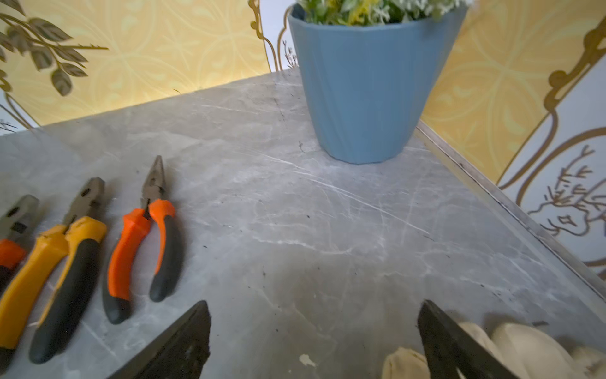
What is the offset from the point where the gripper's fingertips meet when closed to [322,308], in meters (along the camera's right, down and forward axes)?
(0.008, 0.027, 0.056)

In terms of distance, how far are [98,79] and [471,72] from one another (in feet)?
1.95

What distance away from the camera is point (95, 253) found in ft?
0.60

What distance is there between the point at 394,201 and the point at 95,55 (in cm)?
52.5

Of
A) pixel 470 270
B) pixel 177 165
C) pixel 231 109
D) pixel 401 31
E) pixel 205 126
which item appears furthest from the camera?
pixel 231 109

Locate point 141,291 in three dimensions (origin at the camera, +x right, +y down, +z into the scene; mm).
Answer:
(-133, 74, 168)

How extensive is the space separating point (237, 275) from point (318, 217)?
3.27 inches

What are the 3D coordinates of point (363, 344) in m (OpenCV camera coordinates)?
(0.034, 0.092, 0.137)

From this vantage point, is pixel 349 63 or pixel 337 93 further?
pixel 337 93

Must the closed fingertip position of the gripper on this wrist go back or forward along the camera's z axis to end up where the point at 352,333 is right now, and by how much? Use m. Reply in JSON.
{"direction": "forward", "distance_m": 0.046}

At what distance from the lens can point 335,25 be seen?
14.1 centimetres

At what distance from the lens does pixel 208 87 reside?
1.396 ft

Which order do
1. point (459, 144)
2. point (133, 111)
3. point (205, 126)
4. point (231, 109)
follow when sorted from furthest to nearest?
1. point (133, 111)
2. point (231, 109)
3. point (205, 126)
4. point (459, 144)

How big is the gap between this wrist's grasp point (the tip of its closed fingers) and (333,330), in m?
0.06

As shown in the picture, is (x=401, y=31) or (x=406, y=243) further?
(x=406, y=243)

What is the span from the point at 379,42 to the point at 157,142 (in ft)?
1.01

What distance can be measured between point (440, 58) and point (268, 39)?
1.092 feet

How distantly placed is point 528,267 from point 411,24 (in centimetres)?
18.3

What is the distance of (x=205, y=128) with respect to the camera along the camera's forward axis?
316 mm

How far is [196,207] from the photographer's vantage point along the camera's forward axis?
0.22m

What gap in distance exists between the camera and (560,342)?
13.0 cm

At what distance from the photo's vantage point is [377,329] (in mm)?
141

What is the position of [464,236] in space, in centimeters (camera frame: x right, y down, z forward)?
(13.0, 3.5, 17.8)

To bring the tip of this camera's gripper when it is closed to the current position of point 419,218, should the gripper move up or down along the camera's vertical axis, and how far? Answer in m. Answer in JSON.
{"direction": "up", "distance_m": 0.028}

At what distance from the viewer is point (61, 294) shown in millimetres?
153

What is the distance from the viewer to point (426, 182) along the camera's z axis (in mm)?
217
